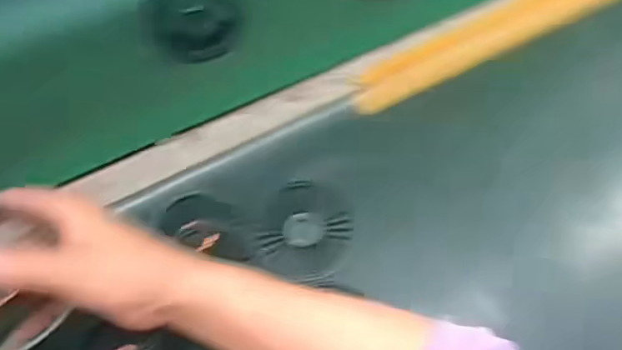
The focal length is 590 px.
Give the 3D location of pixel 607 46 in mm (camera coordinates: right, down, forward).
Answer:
(339, -147, 670)

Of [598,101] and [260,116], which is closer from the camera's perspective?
[260,116]

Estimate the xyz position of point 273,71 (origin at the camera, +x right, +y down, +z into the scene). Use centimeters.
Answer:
(-4.5, -12.3, 69.3)

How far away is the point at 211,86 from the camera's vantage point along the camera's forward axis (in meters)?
0.63

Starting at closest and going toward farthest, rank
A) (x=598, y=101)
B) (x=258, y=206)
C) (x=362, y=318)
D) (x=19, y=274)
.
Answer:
(x=19, y=274) < (x=362, y=318) < (x=258, y=206) < (x=598, y=101)

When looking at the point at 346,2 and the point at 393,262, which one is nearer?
the point at 393,262

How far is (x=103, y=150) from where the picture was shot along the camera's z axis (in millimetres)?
544

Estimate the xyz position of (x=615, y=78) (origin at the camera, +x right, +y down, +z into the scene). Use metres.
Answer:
(0.347, -0.110, 0.668)

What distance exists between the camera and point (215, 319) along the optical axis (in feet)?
1.22

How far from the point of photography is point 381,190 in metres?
0.54

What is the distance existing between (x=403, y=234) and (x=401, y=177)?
54 millimetres

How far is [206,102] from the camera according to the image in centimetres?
63.1

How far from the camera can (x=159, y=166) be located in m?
0.53

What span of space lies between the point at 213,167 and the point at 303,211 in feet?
0.28

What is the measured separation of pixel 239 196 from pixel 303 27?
0.927 ft

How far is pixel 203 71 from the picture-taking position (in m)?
0.62

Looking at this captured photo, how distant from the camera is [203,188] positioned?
49.4cm

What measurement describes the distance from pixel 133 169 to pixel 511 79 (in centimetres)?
48.3

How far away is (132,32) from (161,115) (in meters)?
0.09

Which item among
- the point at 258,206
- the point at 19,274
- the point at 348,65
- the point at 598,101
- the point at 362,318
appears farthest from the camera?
the point at 598,101

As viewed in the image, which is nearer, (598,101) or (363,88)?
(363,88)

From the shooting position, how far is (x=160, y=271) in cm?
34.2

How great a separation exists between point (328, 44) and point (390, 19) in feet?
0.27
